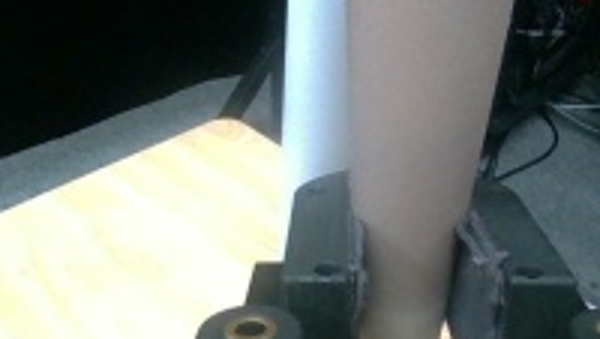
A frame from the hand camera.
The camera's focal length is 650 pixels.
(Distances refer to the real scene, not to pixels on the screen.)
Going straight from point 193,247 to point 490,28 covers 50.1 cm.
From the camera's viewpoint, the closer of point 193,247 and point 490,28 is point 490,28.
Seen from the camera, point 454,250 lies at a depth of 8.9 cm.
